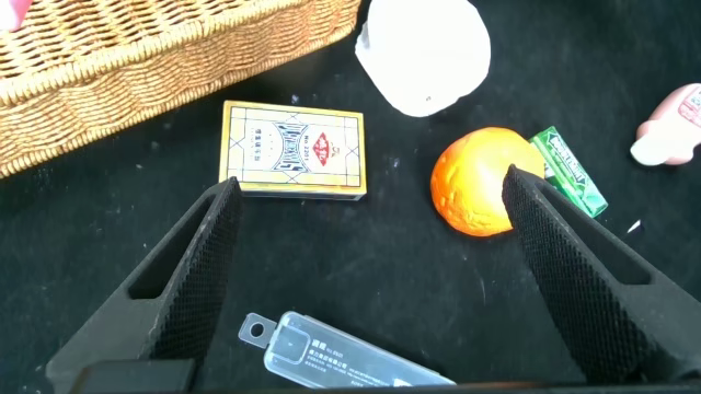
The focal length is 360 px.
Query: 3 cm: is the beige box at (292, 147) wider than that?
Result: yes
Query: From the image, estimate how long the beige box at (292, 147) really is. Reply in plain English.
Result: The span of the beige box at (292, 147) along its longest direction is 9.5 cm.
